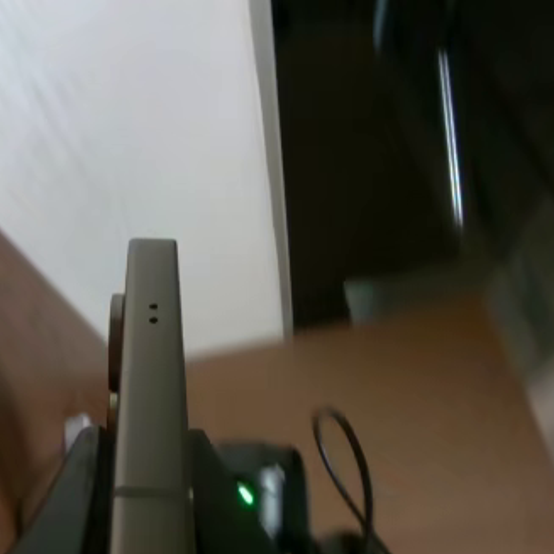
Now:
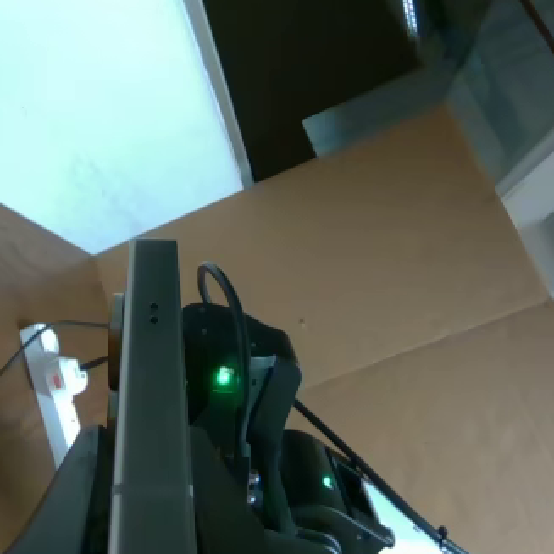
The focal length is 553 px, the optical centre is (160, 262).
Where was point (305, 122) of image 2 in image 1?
[346, 285]
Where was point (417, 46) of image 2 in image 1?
[461, 238]
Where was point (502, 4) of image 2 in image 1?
[545, 214]
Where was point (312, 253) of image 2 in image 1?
[340, 410]
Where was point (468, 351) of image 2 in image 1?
[482, 542]
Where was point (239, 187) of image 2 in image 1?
[281, 334]
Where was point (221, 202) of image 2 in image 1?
[261, 344]
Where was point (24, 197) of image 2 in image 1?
[93, 303]
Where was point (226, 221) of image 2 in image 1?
[263, 362]
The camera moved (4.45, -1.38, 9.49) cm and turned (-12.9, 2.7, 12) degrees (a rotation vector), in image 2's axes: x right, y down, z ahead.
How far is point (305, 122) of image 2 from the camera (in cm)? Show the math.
Match in image 1: (346, 285)
Lens distortion: small
With the camera's turn undone = (346, 285) rotated by (12.9, -2.7, -12) degrees = (309, 124)
Parallax in x = 309 − 305 = 4 px, too small to triangulate
Depth ≈ 110.5 cm
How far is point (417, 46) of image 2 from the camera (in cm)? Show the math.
Match in image 1: (461, 238)
Lens distortion: small
With the camera's turn undone = (461, 238) rotated by (12.9, -2.7, -12) degrees = (417, 51)
Parallax in y = 51 − 46 = 5 px, too small to triangulate
Depth ≈ 101.4 cm
